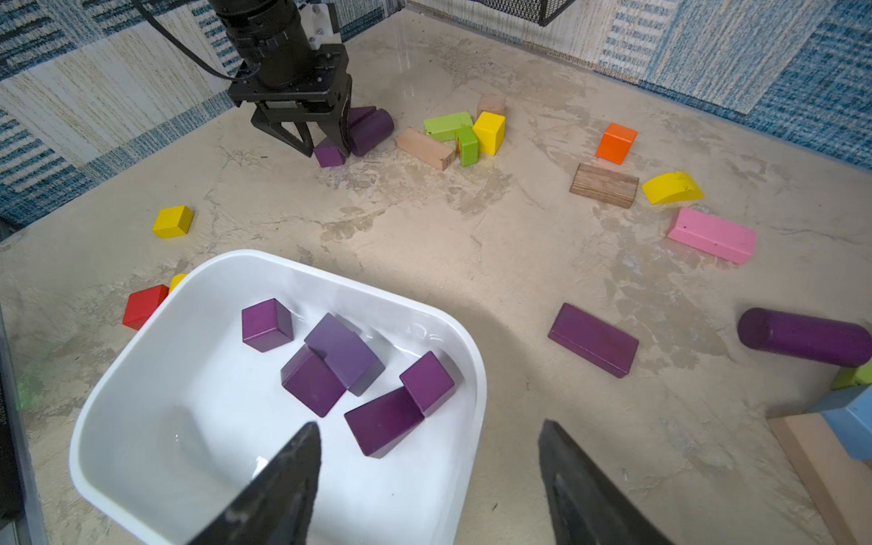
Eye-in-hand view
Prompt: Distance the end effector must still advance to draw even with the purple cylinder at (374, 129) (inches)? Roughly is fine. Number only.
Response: 14

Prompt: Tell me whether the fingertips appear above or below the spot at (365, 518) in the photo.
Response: above

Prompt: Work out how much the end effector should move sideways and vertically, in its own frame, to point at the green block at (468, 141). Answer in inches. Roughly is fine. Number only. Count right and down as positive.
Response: [+2, -2]

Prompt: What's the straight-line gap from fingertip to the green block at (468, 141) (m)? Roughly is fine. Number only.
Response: 0.31

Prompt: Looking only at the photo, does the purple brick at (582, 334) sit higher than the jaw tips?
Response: yes

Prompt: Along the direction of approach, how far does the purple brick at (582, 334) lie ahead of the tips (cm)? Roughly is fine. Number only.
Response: 13

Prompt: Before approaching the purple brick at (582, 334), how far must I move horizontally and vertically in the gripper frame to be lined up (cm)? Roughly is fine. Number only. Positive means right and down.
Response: [+12, +6]

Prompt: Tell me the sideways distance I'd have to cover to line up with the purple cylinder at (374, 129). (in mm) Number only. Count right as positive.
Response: -73

